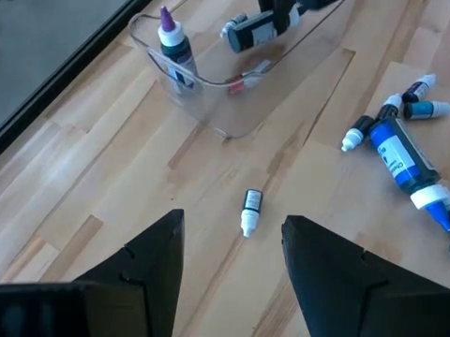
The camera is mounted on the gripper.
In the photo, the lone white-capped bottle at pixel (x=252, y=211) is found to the right of the gripper.
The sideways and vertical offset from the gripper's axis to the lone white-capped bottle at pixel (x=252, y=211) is 3.4 cm to the right and 8.7 cm down.
